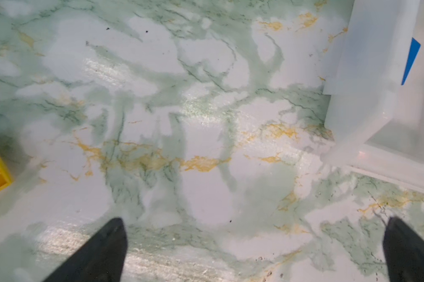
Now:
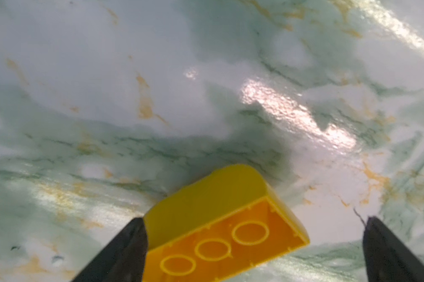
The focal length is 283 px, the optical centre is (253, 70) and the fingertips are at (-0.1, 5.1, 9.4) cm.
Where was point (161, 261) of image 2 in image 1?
out of view
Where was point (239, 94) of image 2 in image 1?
out of view
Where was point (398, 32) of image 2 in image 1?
[65, 51]
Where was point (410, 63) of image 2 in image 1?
[79, 66]
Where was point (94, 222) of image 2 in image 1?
out of view
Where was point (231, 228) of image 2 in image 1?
out of view
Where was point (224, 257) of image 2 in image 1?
out of view
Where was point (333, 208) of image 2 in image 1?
[66, 184]
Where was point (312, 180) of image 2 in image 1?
[42, 158]
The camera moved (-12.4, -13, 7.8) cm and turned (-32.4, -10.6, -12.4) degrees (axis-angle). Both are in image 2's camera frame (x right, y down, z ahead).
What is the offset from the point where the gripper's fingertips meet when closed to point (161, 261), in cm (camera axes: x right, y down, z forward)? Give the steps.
Same point in image 1: out of view, so can't triangulate
Estimated depth: about 10.0 cm
Right of the camera: about -3.3 cm
Down from the camera: about 6.4 cm
Offset = (right, down, depth) - fingertips = (-3.3, 6.4, 10.0) - (-0.1, 5.1, 9.4) = (-3.2, 1.3, 0.6) cm
Between the fingers? maybe
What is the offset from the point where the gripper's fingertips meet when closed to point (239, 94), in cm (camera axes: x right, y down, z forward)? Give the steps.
Same point in image 1: out of view, so can't triangulate
Estimated depth: about 9.8 cm
Right of the camera = (x - centre x) * depth / focal length = (239 - 253) * 9.8 / 283 = -0.5 cm
Down from the camera = (y - centre y) * depth / focal length = (94 - 70) * 9.8 / 283 = 0.8 cm
Offset = (right, down, depth) - fingertips = (-0.5, 0.8, 9.8) - (-0.1, 5.1, 9.4) = (-0.4, -4.3, 0.4) cm
Between the fingers? no
